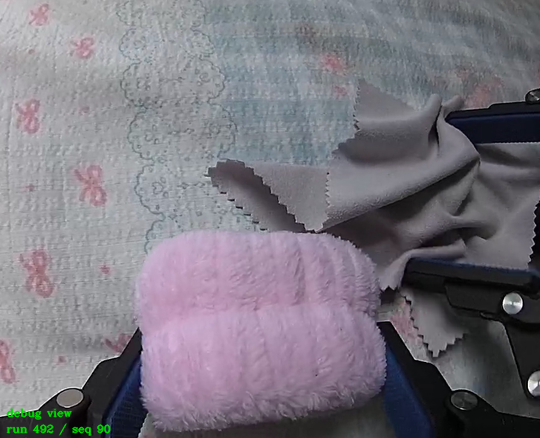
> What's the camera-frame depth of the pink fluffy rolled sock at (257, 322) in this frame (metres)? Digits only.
0.088
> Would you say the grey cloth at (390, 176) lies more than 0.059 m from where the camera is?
yes
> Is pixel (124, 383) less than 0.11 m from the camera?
yes
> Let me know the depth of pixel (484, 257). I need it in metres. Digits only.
0.138
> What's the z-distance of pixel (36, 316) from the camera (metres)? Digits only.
0.104
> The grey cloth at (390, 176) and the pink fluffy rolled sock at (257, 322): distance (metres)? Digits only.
0.081
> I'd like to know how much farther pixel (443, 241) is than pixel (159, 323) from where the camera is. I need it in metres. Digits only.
0.043
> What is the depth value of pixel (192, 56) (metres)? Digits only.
0.137
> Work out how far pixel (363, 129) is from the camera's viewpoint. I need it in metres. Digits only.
0.143
